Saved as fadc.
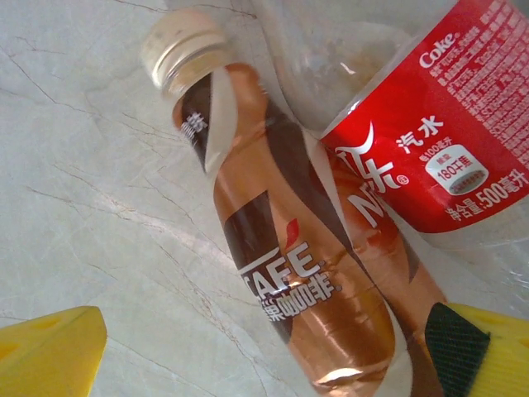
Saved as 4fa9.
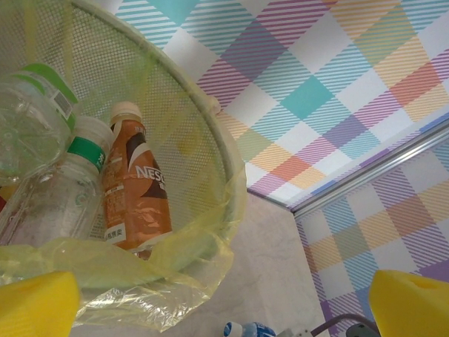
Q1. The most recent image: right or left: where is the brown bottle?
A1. left

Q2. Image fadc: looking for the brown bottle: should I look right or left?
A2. right

